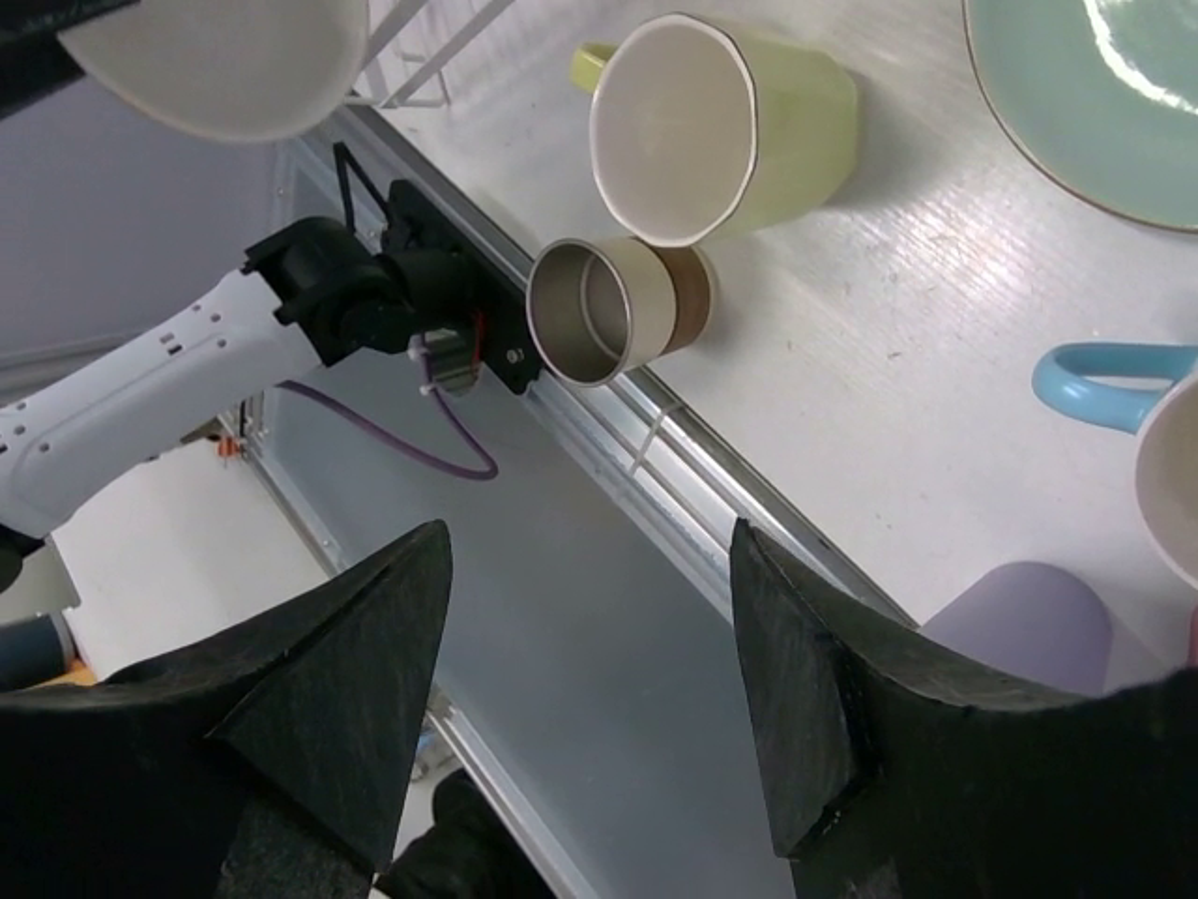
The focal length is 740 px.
**Question:** If the small shiny metal cup seen at [609, 309] were perfectly sharp in this shot, would any blur on the lavender cup seen at [1030, 620] come from it being behind the focus or in front of the focus? Format: JSON
**Answer:** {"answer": "in front of the focus"}

**Question:** If someone at the camera is told to take the leftmost of the two, which do they pick, the small shiny metal cup seen at [609, 309] or the lavender cup seen at [1030, 620]? Format: JSON
**Answer:** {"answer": "the small shiny metal cup"}

**Question:** Towing the small shiny metal cup seen at [609, 309] and the lavender cup seen at [1030, 620] away from the lens together, is the lavender cup seen at [1030, 620] the trailing one? Format: JSON
**Answer:** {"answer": "yes"}

**Question:** In pixel coordinates, is x of the lavender cup seen at [1030, 620] minus x of the small shiny metal cup seen at [609, 309] positive or negative? Format: JSON
**Answer:** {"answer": "positive"}

